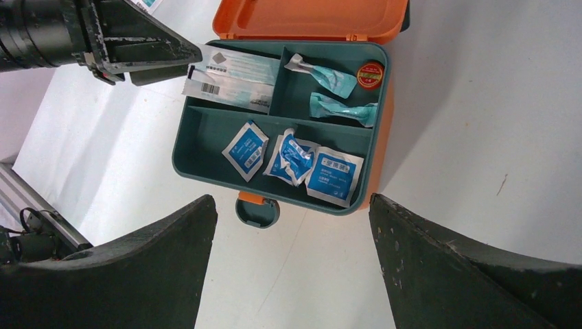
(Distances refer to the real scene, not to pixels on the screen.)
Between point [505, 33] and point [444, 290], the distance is 38.0 centimetres.
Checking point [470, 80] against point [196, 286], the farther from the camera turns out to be point [470, 80].
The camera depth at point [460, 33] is 35.5 centimetres.
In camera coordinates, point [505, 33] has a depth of 33.7 centimetres.
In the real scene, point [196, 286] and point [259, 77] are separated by 24.0 centimetres, point to point.
